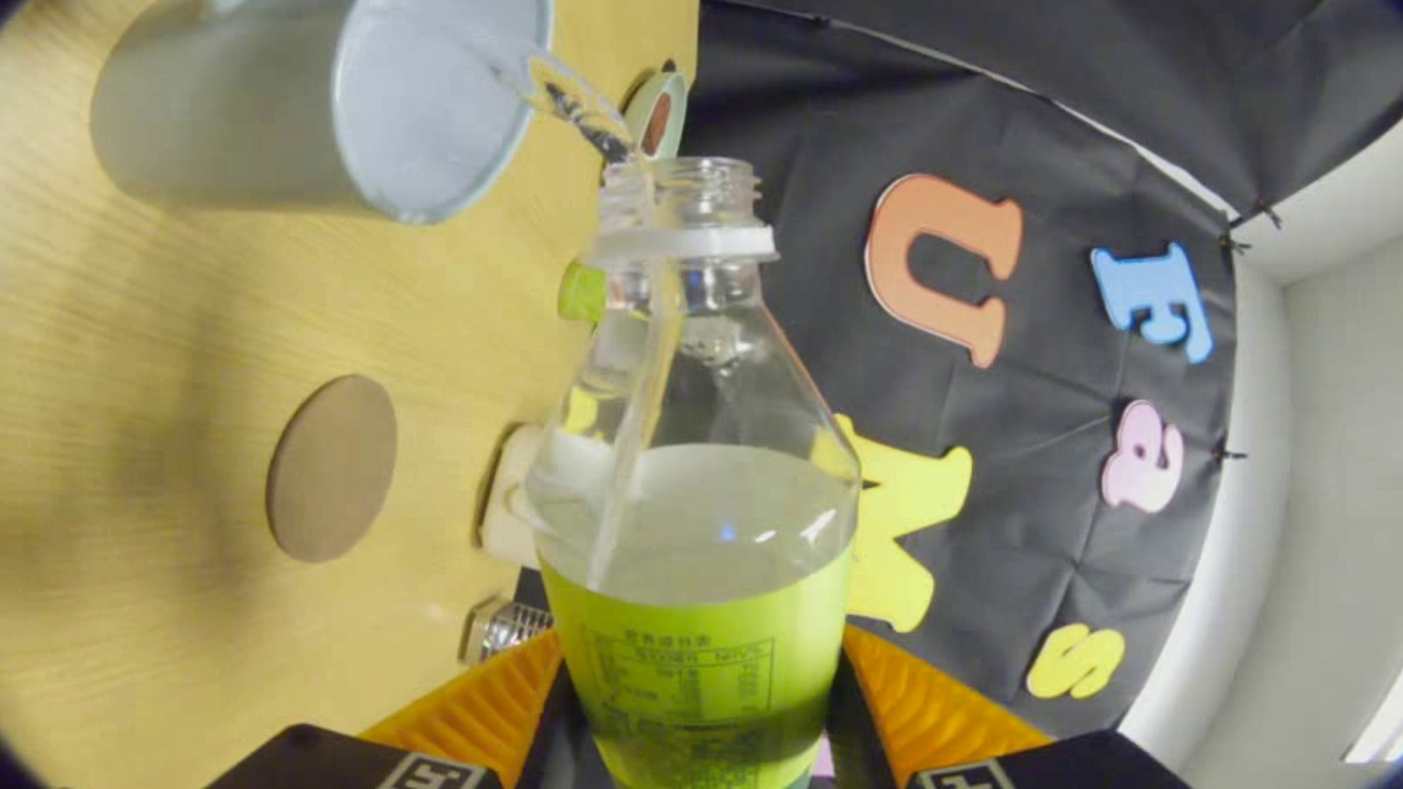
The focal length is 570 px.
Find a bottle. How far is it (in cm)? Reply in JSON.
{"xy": [694, 481], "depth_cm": 8.7}
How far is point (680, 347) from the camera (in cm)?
9.4
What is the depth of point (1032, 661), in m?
0.84
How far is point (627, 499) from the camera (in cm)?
8.7
